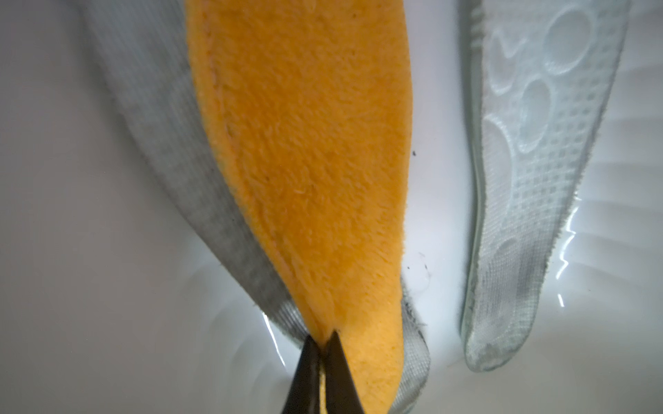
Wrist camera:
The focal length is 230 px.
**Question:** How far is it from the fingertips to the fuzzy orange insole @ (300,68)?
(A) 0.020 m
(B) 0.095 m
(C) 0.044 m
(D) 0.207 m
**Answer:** (B)

